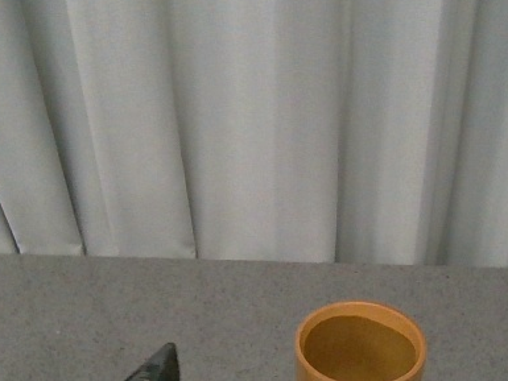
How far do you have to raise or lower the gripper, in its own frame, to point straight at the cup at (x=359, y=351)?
Down: 18.8 cm
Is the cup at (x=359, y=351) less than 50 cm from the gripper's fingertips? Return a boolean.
True
